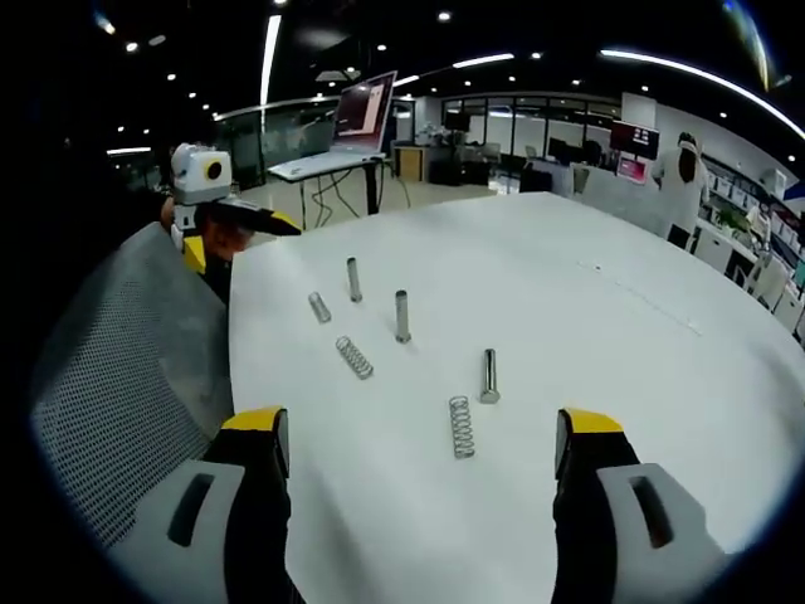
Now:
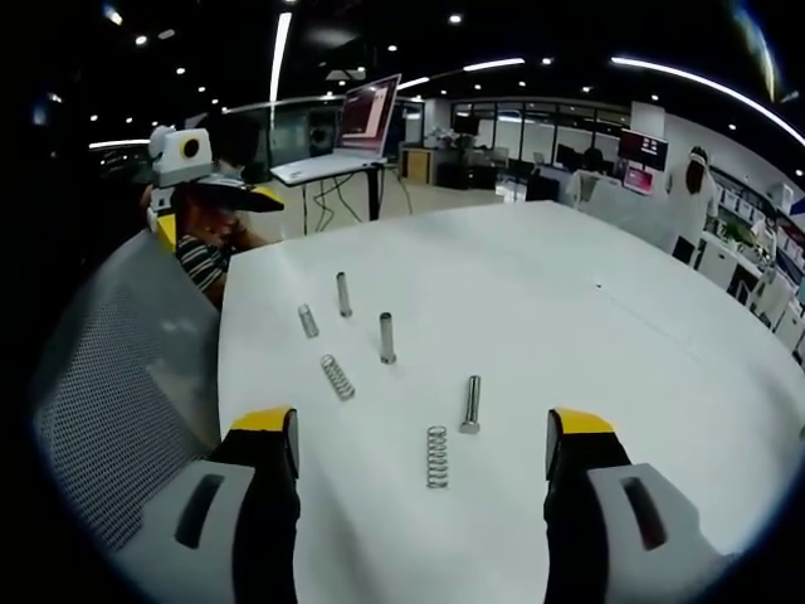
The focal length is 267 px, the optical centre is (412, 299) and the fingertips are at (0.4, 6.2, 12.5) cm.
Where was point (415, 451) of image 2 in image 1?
[436, 423]
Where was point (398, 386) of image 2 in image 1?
[414, 364]
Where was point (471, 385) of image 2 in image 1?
[487, 358]
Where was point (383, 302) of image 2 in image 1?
[392, 287]
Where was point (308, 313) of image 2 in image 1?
[319, 300]
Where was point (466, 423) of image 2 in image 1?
[486, 392]
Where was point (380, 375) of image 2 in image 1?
[396, 353]
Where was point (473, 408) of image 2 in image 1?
[491, 379]
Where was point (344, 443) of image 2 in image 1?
[364, 420]
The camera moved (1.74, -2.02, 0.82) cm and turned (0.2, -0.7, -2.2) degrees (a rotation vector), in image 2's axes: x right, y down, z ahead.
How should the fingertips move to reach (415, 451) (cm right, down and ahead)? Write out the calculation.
Match in image 1: (436, 423)
Lens distortion: too large to triangulate
Estimated depth ≈ 19.0 cm
Right of the camera ≈ 0.3 cm
Down from the camera ≈ 12.2 cm
Offset = (right, down, depth) - fingertips = (0.3, 12.2, 19.0) - (0.4, 6.2, 12.5) = (-0.1, 6.0, 6.5) cm
Between the fingers? no
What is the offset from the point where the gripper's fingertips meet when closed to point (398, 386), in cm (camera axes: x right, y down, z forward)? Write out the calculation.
Match in image 1: (414, 364)
Lens distortion: too large to triangulate
Estimated depth ≈ 24.6 cm
Right of the camera ≈ -1.4 cm
Down from the camera ≈ 8.3 cm
Offset = (right, down, depth) - fingertips = (-1.4, 8.3, 24.6) - (0.4, 6.2, 12.5) = (-1.8, 2.1, 12.1) cm
Between the fingers? no
